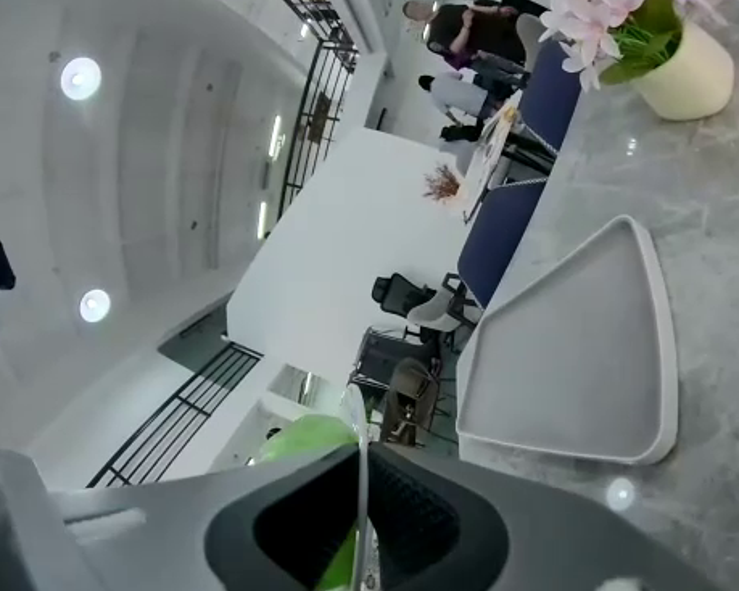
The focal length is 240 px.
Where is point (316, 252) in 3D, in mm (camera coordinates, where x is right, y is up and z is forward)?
(-724, 603, 3292)

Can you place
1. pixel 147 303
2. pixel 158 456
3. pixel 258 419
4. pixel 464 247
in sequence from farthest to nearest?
pixel 147 303 → pixel 258 419 → pixel 158 456 → pixel 464 247

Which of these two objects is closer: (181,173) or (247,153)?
(181,173)

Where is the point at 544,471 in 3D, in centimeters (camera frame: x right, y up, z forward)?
(21.9, -20.9, 21.4)

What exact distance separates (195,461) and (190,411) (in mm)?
920

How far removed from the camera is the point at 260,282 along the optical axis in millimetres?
3706

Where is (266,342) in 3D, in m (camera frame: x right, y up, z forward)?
(-1.895, -0.831, 4.192)

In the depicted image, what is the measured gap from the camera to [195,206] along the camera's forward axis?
479.3 centimetres

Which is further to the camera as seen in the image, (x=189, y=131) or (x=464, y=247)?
(x=189, y=131)

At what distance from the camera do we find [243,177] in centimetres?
563.7

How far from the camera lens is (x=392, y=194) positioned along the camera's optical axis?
2.83 m

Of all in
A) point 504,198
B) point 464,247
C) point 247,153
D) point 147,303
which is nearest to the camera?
point 504,198

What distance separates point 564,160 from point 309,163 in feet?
16.08

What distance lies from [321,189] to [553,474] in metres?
3.32

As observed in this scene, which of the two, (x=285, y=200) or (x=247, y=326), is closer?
(x=247, y=326)

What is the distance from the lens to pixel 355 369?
10.679ft

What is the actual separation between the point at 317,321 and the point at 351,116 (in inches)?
136.82

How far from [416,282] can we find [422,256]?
1.115 feet

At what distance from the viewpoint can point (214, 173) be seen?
4835 millimetres

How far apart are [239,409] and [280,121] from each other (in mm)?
6660

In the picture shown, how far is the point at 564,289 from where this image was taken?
306mm

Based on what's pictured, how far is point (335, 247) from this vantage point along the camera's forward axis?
10.510 ft

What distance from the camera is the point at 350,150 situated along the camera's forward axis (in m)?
2.79
